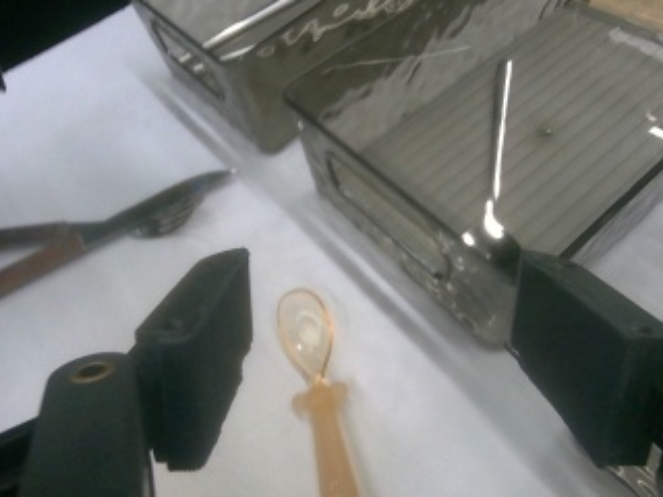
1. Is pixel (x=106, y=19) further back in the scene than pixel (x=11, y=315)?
Yes.
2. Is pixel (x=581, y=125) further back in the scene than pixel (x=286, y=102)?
Yes.
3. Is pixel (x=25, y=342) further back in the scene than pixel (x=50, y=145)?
No.
